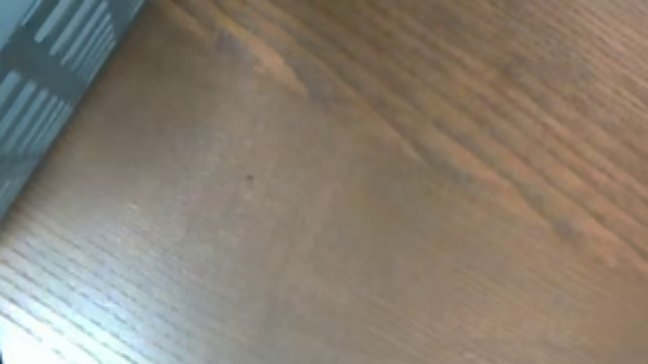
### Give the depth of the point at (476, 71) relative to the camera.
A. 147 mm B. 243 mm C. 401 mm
C

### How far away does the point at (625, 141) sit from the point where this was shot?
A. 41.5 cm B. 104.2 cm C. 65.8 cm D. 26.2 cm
A

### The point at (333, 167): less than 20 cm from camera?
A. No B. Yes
A

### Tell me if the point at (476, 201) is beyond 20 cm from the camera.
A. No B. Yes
B

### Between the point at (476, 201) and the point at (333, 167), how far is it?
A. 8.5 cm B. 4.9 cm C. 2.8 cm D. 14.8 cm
A

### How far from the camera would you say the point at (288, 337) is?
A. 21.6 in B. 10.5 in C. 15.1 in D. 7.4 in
C

